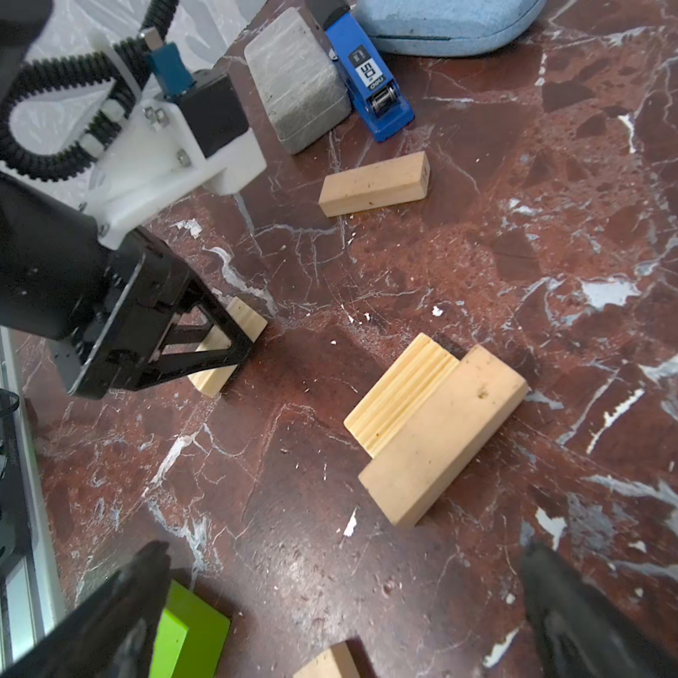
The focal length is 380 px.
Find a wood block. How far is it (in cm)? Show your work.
Location: (390, 182)
Endpoints: (319, 201), (429, 172)
Size in pixels = √((429 - 319)² + (201 - 172)²) = 114 px
Actual size ≈ 7.8 cm
Depth = focal length · actual size / size in pixels = 380 · 7.8 / 114 = 26.0 cm
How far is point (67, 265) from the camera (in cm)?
16.0
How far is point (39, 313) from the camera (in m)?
0.159
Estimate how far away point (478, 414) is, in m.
0.153
